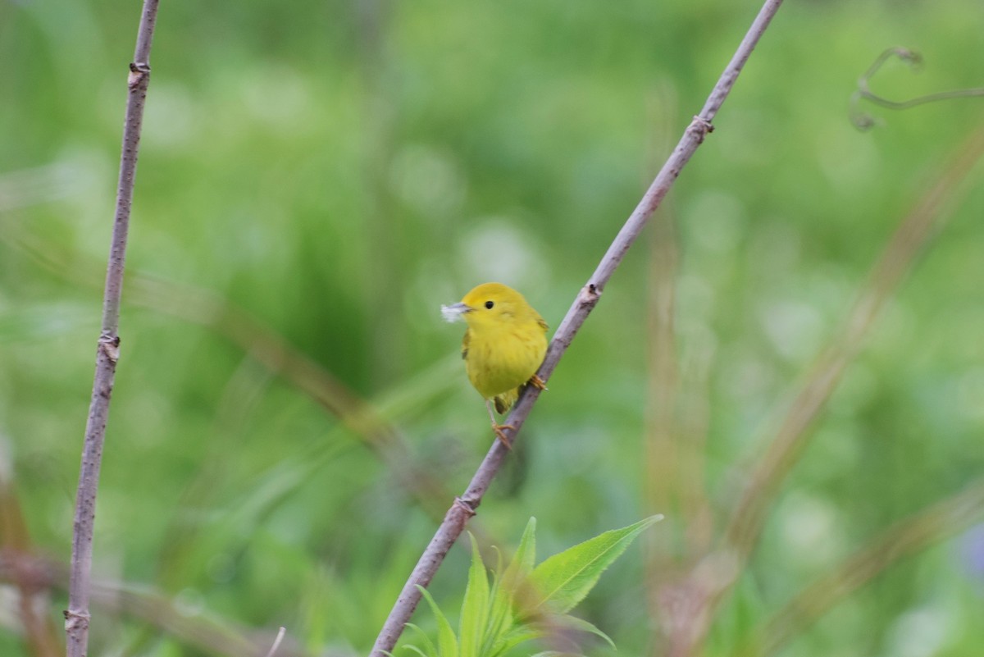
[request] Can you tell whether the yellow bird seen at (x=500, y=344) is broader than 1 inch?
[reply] Yep
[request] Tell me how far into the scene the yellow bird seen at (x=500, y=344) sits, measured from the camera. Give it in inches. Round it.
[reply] 40 inches
